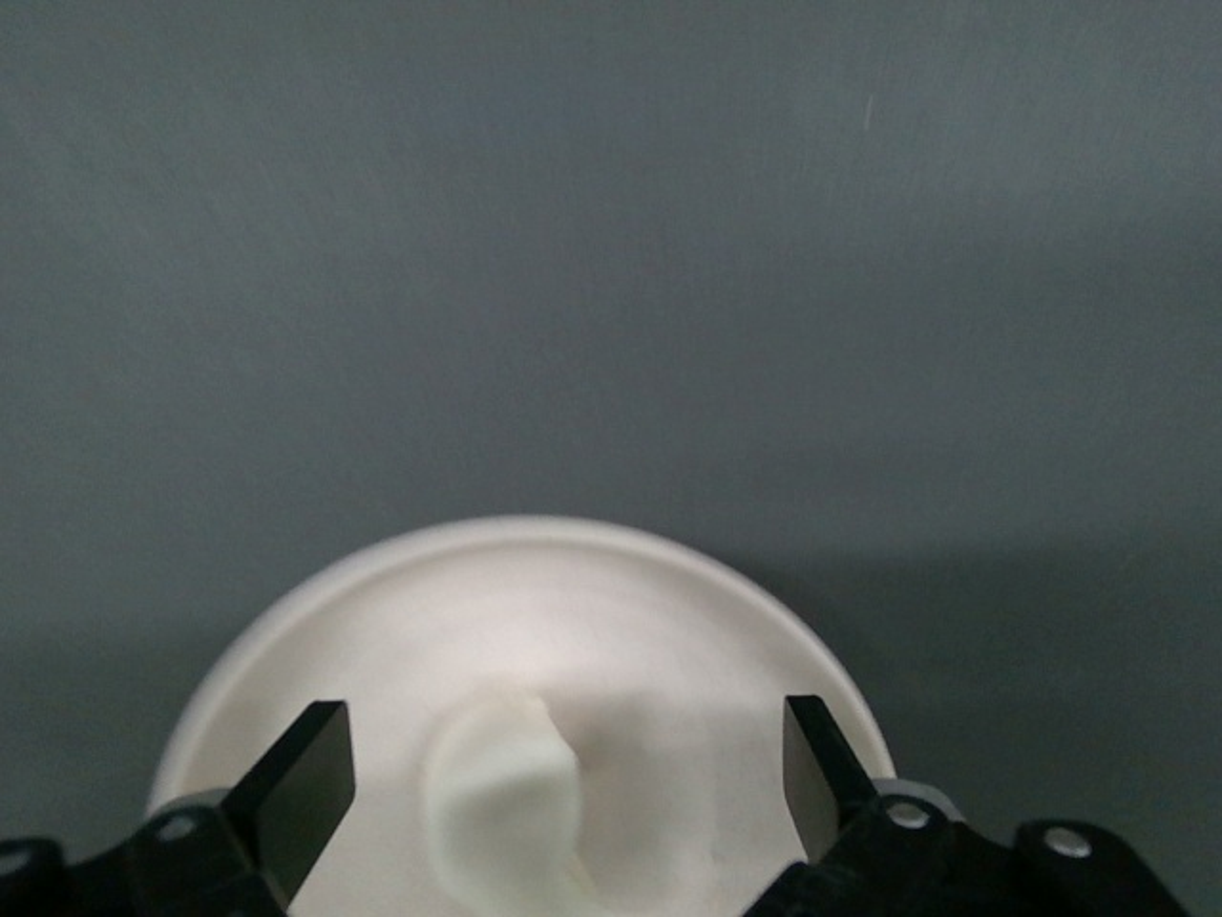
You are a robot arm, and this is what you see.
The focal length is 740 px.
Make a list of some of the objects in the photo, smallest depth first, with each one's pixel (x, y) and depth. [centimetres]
white object: [667, 673], 21.6 cm
white object: [503, 791], 22.0 cm

